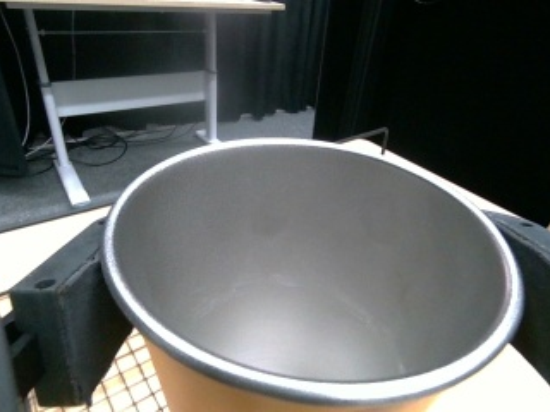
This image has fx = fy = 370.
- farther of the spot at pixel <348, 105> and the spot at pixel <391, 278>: the spot at pixel <348, 105>
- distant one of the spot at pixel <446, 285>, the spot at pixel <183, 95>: the spot at pixel <183, 95>
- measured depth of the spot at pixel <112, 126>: 6.7 feet
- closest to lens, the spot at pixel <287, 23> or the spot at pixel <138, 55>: the spot at pixel <138, 55>
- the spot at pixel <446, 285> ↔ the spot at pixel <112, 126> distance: 7.3 feet
